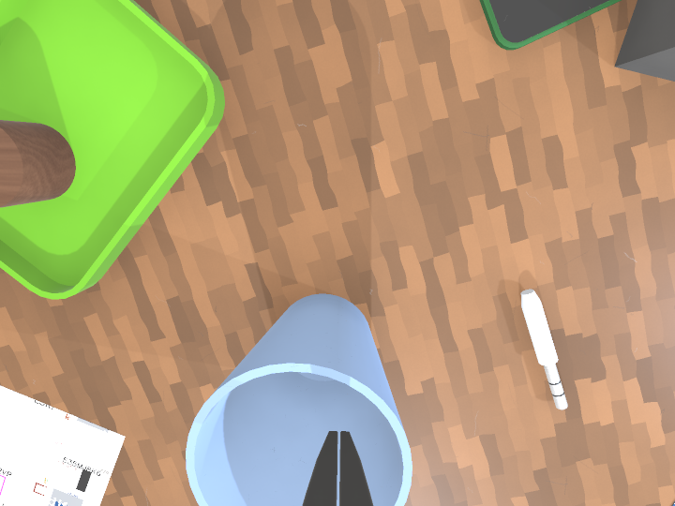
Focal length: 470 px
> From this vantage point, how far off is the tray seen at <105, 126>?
Estimated at 244 millimeters.
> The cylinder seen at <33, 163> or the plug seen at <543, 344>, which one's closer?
the cylinder
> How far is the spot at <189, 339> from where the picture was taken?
That's 271 millimeters.
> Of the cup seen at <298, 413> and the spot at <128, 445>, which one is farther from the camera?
The spot at <128, 445> lies farther out.
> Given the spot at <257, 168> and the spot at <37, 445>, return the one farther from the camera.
Farther: the spot at <37, 445>
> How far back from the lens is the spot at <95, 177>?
250 millimeters from the camera.
